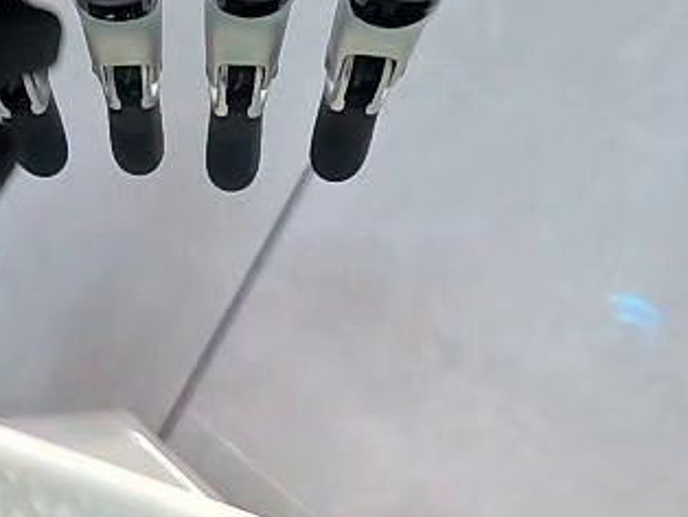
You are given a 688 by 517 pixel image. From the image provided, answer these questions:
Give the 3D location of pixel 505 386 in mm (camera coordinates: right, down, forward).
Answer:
(130, 108, 621)

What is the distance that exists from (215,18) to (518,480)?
537 millimetres

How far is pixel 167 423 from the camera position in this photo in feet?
2.268

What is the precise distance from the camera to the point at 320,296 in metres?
0.678

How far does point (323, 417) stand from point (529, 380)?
0.576ft

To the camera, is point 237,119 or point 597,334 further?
point 597,334

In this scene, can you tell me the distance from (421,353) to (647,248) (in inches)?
7.30

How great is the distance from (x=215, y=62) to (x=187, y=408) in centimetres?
57.5

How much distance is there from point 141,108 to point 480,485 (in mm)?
515

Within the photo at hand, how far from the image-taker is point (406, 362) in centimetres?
64.5

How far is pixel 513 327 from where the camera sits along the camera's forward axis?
2.060ft

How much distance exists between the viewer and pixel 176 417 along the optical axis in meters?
0.687

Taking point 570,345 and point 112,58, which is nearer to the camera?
point 112,58

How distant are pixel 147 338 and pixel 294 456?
204 millimetres

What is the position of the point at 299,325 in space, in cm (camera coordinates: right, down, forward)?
(-4.3, 6.4, 67.6)

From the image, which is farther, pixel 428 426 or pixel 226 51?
pixel 428 426

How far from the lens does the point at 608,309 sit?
60.6 cm

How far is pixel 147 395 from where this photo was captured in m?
0.704

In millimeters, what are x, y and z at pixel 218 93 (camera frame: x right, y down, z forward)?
(-30, -40, 167)

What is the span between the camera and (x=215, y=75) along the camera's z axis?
0.162 m

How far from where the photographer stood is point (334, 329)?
66.7cm
